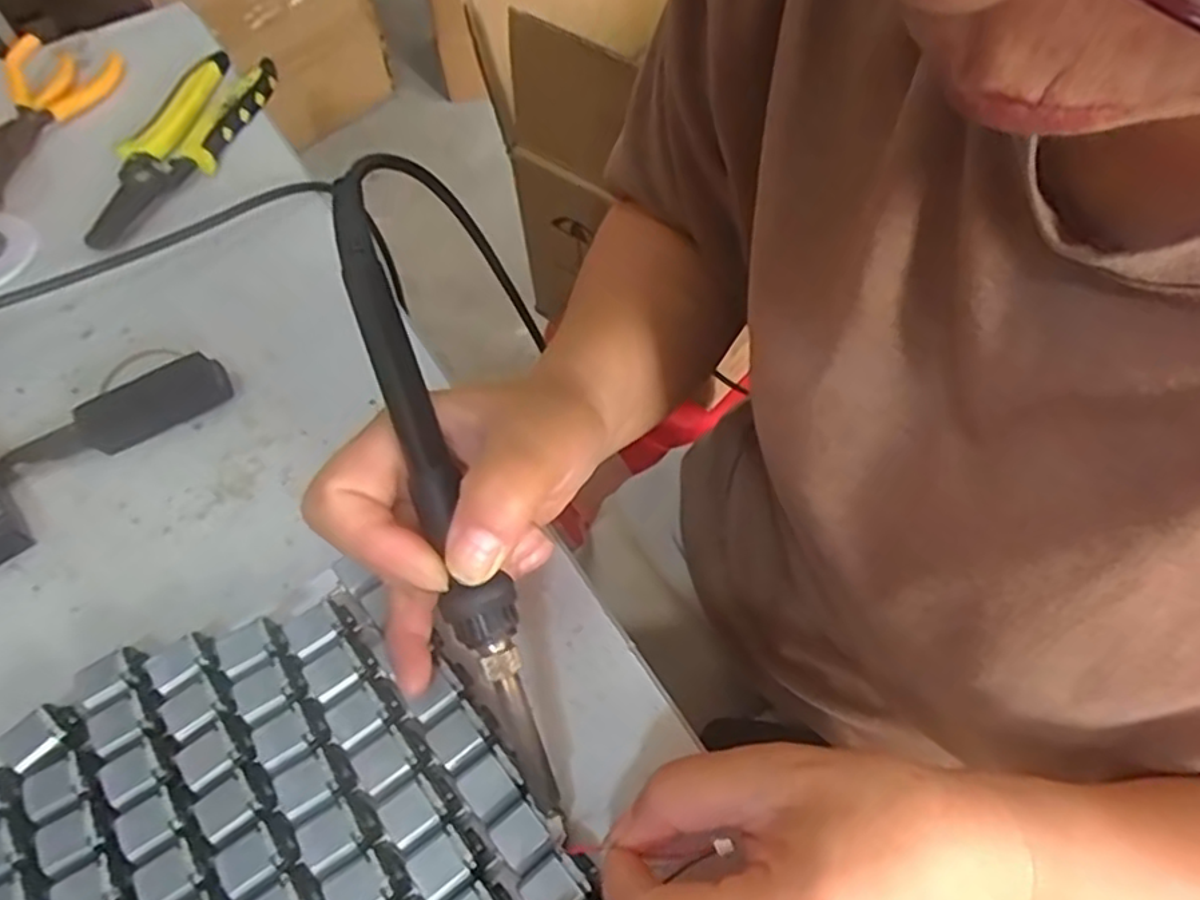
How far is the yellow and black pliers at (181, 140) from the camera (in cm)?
45.0
